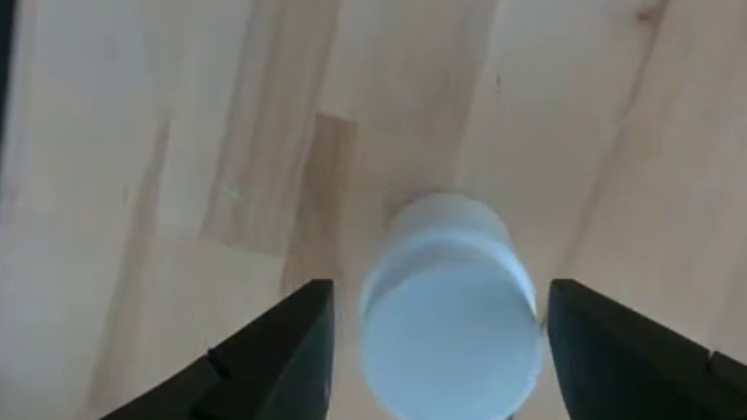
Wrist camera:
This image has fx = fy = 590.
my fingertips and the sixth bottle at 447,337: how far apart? Measured at the fingertips, my distance to the sixth bottle at 447,337 is 7 millimeters.
